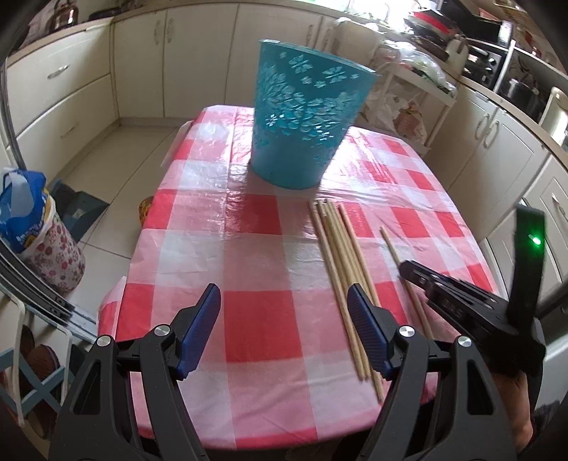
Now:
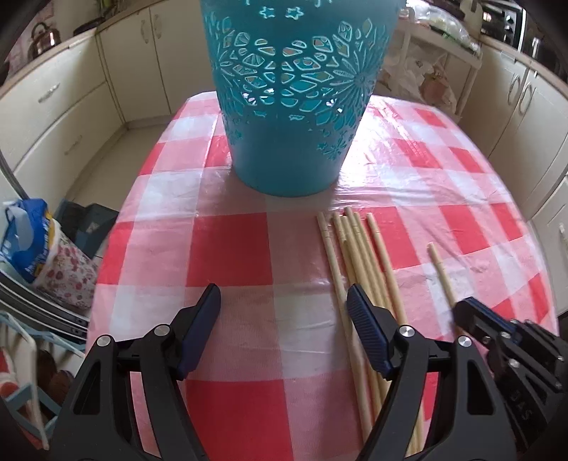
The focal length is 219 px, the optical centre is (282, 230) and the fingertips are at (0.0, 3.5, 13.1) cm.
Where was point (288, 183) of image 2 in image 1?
[291, 178]
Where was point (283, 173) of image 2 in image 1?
[290, 171]
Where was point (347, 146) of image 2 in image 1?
[329, 160]
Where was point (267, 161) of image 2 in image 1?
[282, 162]
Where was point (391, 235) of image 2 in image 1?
[354, 218]
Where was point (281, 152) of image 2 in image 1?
[292, 158]
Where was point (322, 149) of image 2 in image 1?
[316, 159]
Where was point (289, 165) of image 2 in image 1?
[295, 167]
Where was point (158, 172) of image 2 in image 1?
[192, 160]
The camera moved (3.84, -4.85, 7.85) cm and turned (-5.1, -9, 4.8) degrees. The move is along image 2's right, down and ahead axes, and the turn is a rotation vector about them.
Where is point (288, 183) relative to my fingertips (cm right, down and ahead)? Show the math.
Match in image 1: (291, 178)
Lens distortion: small
Corrected for the turn = (291, 178) rotated by (5.1, 9, -4.8) degrees = (321, 154)
Disparity in x = 321 - 288 = 33 px
Pixels from centre = 321 - 282 = 39 px
Depth = (focal length · move right - pixels from centre · move ahead) / disparity = (219 · 3.84 - 39 · 7.85) / 33 = (840.96 - 306.15) / 33 = 534.81 / 33 = 16.2 cm
Right of the camera = (x - centre x) · depth / focal length = (288 - 282) · 16.2 / 219 = 0.4 cm
Down from the camera = (y - centre y) · depth / focal length = (183 - 230) · 16.2 / 219 = -3.5 cm
From the fingertips = (right, down, depth) - fingertips = (0.4, -3.5, 16.2) - (0.0, 3.5, 13.1) = (0.4, -7.0, 3.1) cm
Would closing now pinch that exact spot? no
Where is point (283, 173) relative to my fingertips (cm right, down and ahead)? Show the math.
Match in image 1: (290, 171)
Lens distortion: small
Corrected for the turn = (290, 171) rotated by (5.1, 9, -4.8) degrees = (320, 146)
Disparity in x = 320 - 283 = 37 px
Pixels from centre = 320 - 282 = 38 px
Depth = (focal length · move right - pixels from centre · move ahead) / disparity = (219 · 3.84 - 38 · 7.85) / 37 = (840.96 - 298.3) / 37 = 542.66 / 37 = 14.7 cm
Right of the camera = (x - centre x) · depth / focal length = (283 - 282) · 14.7 / 219 = 0.1 cm
Down from the camera = (y - centre y) · depth / focal length = (173 - 230) · 14.7 / 219 = -3.8 cm
From the fingertips = (right, down, depth) - fingertips = (0.1, -3.8, 14.7) - (0.0, 3.5, 13.1) = (0.1, -7.3, 1.6) cm
Would closing now pinch that exact spot? no
